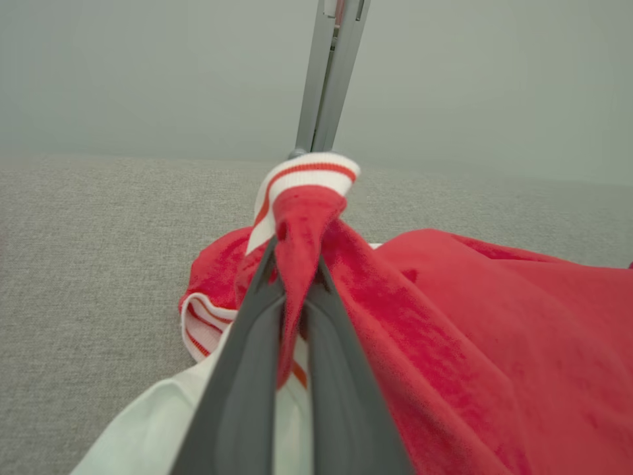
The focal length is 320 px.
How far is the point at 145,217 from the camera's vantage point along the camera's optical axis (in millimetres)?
215

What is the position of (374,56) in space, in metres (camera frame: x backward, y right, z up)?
(-0.541, 0.101, 0.308)

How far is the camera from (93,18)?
415 millimetres

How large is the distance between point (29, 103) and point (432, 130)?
2.406ft

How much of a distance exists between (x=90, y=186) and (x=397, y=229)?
0.243 metres

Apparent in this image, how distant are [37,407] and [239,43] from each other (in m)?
0.521

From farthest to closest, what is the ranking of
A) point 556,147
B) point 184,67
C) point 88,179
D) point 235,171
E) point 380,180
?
point 556,147 → point 184,67 → point 380,180 → point 235,171 → point 88,179

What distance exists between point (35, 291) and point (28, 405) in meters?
0.062

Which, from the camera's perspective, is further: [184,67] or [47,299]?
[184,67]

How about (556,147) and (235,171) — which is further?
(556,147)

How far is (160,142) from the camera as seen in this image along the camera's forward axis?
0.556 metres

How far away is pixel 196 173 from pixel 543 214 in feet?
1.095

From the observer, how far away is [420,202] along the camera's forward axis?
303 mm

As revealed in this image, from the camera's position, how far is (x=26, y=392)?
0.123 metres

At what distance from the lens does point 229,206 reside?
0.244m

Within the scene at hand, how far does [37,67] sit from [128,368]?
560 millimetres

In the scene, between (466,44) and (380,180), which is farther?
(466,44)

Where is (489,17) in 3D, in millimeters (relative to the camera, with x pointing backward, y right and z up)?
(-534, 288, 366)

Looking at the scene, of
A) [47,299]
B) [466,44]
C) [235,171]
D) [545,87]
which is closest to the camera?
[47,299]

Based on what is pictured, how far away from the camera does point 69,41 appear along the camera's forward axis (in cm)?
42.6

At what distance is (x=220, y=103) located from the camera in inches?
21.06

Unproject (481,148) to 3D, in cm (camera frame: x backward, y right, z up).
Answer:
(-71.5, 35.5, 19.3)

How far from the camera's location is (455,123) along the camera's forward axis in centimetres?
66.1
